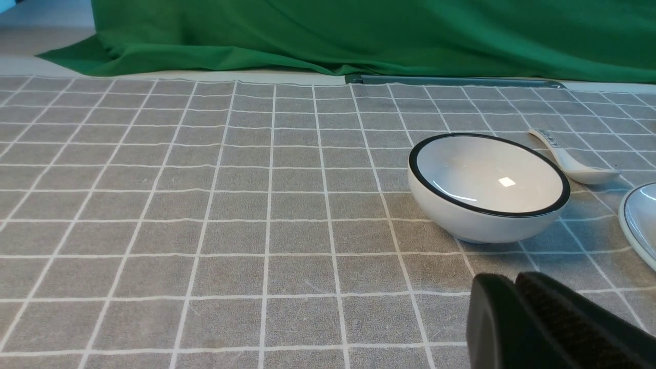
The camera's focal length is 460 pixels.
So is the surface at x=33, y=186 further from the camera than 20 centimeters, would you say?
yes
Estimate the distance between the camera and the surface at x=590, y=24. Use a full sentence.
The camera sees the surface at x=590, y=24 at a depth of 62.2 centimeters.
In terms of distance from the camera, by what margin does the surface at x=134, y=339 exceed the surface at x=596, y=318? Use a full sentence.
Relative to the camera, the surface at x=134, y=339 is deeper than the surface at x=596, y=318 by 17.1 centimeters.
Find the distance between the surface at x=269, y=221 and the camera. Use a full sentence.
The distance between the lens and the surface at x=269, y=221 is 36.0 centimeters.
